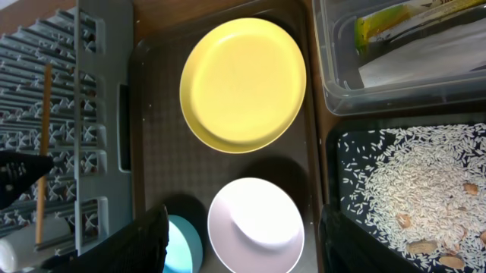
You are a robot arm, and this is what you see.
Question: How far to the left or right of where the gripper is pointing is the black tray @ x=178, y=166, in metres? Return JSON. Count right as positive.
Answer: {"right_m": -0.101}

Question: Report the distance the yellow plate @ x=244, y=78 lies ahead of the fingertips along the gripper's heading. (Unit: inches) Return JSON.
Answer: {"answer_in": 11.1}

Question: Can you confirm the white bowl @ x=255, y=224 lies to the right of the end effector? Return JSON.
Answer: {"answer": true}

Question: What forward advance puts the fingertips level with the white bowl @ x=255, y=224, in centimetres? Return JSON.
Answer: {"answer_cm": 17.7}

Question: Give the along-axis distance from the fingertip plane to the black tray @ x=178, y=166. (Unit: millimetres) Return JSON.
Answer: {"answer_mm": 261}

